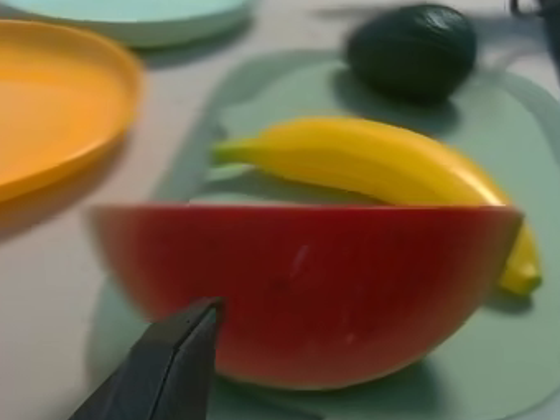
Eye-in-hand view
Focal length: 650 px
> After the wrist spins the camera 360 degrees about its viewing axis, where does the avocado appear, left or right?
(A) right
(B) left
(A) right
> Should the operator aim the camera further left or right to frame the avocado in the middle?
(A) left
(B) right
(B) right
